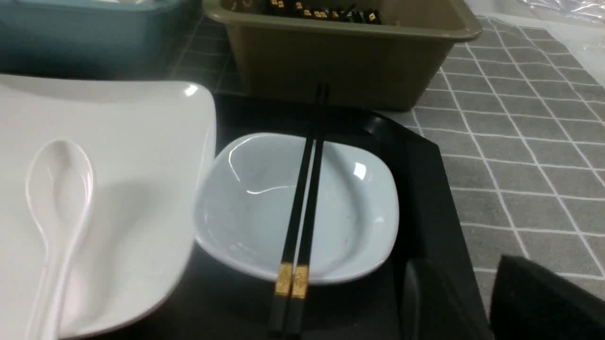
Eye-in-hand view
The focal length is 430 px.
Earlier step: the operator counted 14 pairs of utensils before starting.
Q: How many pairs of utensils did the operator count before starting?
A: The operator counted 14 pairs of utensils.
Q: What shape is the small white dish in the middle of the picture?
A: It is a rounded oval.
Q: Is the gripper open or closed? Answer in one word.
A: Open
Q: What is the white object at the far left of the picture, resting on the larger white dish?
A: It is a white spoon.
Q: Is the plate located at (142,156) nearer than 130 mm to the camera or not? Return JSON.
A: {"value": false}
